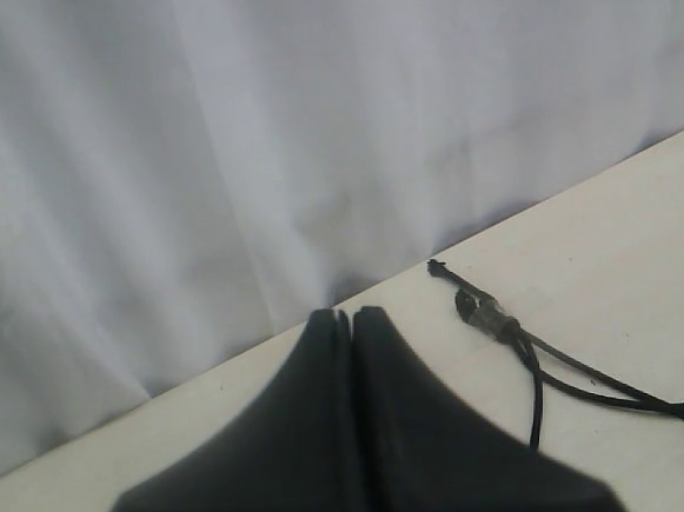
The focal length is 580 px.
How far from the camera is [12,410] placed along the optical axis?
1.646 ft

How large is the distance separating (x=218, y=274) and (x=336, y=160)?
0.150 meters

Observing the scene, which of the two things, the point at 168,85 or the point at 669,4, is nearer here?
the point at 168,85

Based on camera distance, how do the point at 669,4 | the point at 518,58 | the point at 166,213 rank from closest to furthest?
the point at 166,213
the point at 518,58
the point at 669,4

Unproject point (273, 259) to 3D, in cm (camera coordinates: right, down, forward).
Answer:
(-6.5, 0.3, 55.3)

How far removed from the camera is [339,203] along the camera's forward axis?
21.79 inches

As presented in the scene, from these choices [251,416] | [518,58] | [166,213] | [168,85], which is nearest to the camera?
[251,416]

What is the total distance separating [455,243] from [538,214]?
0.330 ft

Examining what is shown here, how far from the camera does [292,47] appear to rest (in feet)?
1.485

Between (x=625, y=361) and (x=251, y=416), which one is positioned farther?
(x=625, y=361)

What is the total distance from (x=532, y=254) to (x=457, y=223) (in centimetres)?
8.6

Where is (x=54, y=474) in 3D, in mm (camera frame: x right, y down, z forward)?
(-249, 189, 523)

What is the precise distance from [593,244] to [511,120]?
6.07 inches

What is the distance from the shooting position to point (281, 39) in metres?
0.445

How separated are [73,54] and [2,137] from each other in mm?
74

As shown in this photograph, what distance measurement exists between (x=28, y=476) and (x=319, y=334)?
0.535 meters

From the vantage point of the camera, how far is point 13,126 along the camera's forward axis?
39.8 cm

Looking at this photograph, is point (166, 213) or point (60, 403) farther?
point (60, 403)

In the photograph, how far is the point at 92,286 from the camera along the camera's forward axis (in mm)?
485

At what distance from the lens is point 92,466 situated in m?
0.522

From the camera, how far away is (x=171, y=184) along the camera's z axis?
0.468 meters

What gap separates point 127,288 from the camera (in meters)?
0.500

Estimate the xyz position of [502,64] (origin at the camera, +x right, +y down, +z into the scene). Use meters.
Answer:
(0.156, -0.187, 0.555)
